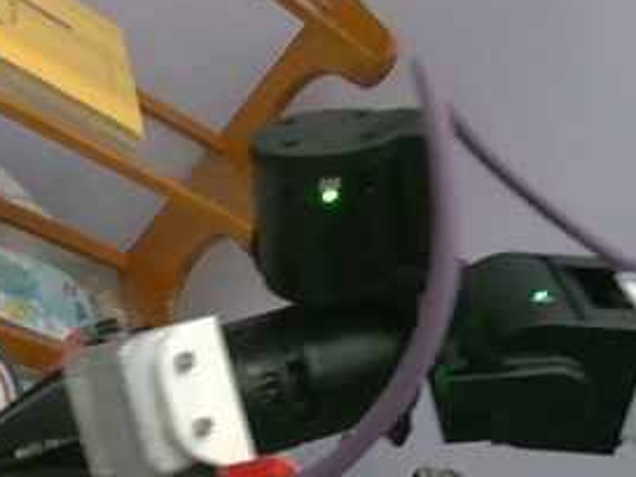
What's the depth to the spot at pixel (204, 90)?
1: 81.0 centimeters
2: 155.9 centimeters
1
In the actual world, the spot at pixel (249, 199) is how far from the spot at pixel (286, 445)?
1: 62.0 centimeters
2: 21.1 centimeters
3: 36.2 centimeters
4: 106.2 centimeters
3
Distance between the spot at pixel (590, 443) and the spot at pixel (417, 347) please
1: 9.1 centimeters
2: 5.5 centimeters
1
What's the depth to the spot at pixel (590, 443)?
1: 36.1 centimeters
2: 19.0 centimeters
1
